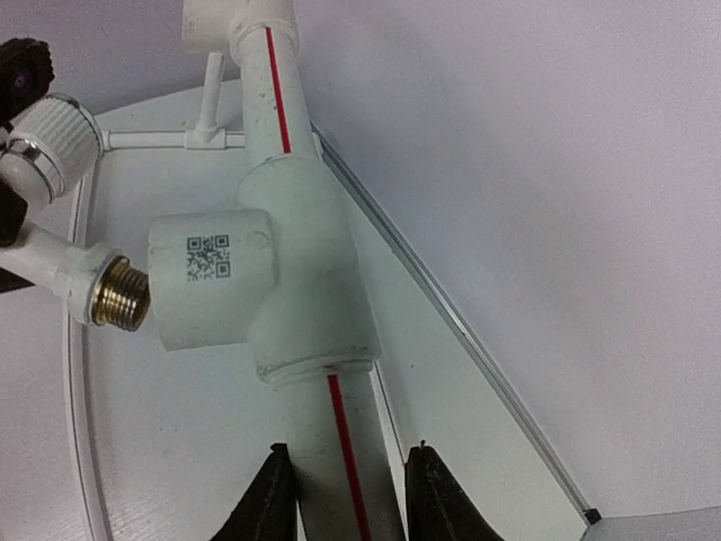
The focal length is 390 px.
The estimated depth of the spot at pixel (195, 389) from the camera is 0.43 m.
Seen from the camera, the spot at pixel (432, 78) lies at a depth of 0.50 m.
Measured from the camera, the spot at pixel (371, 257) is 0.61 m away.
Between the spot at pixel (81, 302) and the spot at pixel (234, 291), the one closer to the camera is the spot at pixel (234, 291).
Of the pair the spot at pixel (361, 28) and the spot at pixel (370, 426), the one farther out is the spot at pixel (361, 28).
